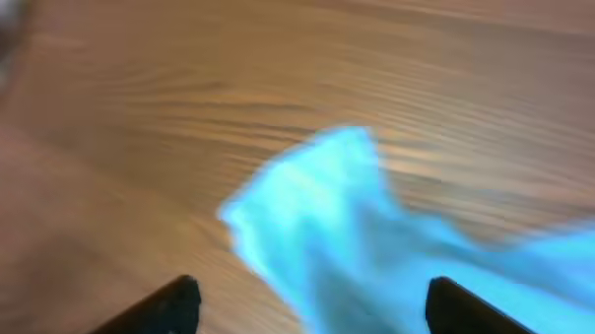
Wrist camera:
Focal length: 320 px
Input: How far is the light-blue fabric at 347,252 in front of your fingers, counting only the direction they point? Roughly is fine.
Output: ~12 cm
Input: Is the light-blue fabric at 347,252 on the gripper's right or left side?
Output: right
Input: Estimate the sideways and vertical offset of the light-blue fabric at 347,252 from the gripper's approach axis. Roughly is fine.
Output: right 2 cm, then down 8 cm
